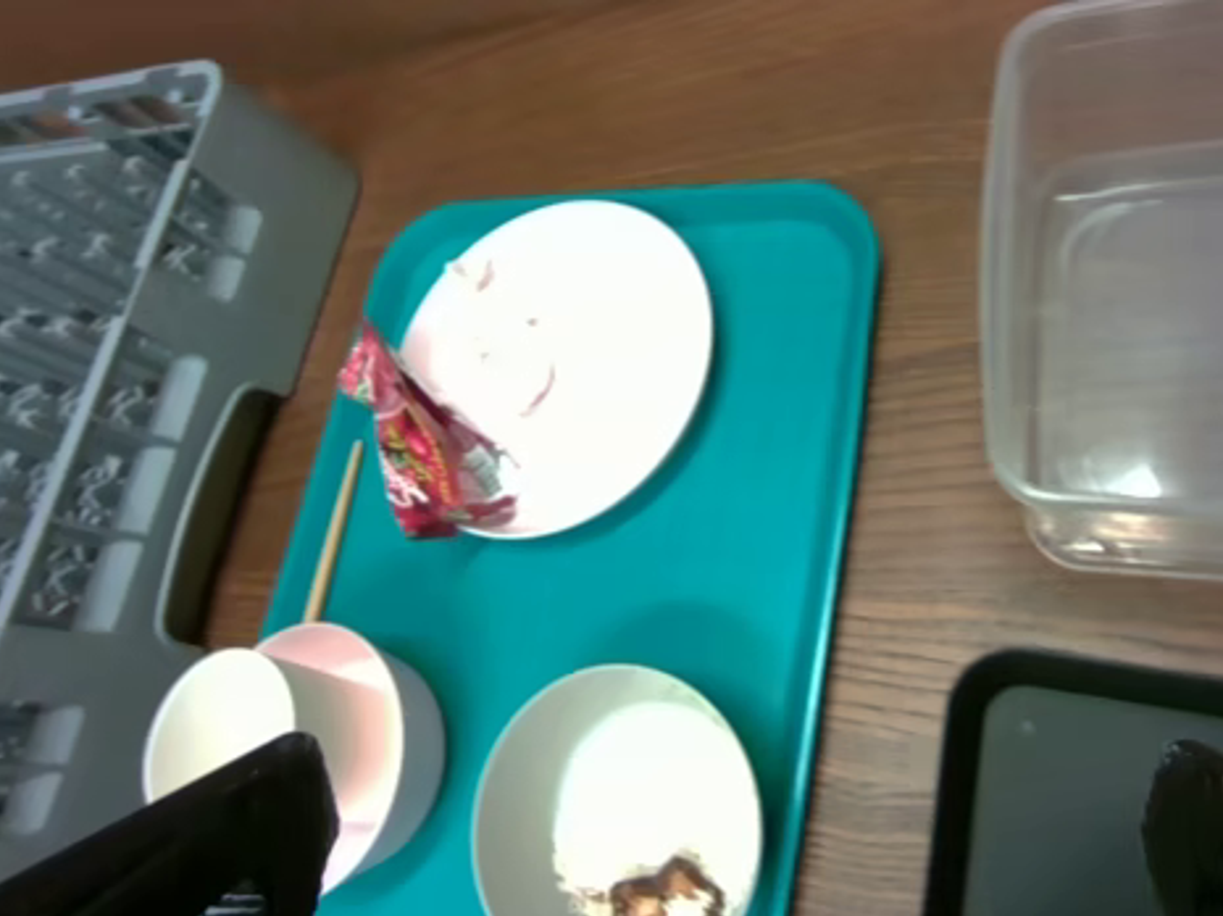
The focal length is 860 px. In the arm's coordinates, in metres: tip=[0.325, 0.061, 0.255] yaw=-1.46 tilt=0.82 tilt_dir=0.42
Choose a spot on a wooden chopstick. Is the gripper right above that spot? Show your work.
Wooden chopstick: pixel (353, 464)
Going straight down, the gripper lands at: (943, 776)
Offset right in the picture ≈ -0.315 m
Offset up in the picture ≈ 0.162 m
Picture right, in the arm's axes = (cos(yaw), sin(yaw)) = (cos(-1.46), sin(-1.46)) = (0.111, -0.994)
Picture up, in the arm's axes = (-sin(yaw), cos(yaw)) = (0.994, 0.111)
Move = offset right × picture right + offset up × picture up = -0.315 × (0.111, -0.994) + 0.162 × (0.994, 0.111) = (0.126, 0.331) m
New position = tip + move = (0.325, 0.061) + (0.126, 0.331) = (0.451, 0.392) m
Distance to move = √(0.126² + 0.331²) = 0.354 m
Lined up (within 0.02 m)? 0.354 ≥ 0.02, so no
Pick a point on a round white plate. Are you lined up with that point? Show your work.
Round white plate: pixel (558, 343)
Going straight down, the gripper lands at: (943, 776)
Offset right in the picture ≈ -0.186 m
Offset up in the picture ≈ 0.215 m
Picture right, in the arm's axes = (cos(yaw), sin(yaw)) = (cos(-1.46), sin(-1.46)) = (0.111, -0.994)
Picture up, in the arm's axes = (-sin(yaw), cos(yaw)) = (0.994, 0.111)
Move = offset right × picture right + offset up × picture up = -0.186 × (0.111, -0.994) + 0.215 × (0.994, 0.111) = (0.193, 0.209) m
New position = tip + move = (0.325, 0.061) + (0.193, 0.209) = (0.518, 0.270) m
Distance to move = √(0.193² + 0.209²) = 0.284 m
Lined up (within 0.02 m)? 0.284 ≥ 0.02, so no
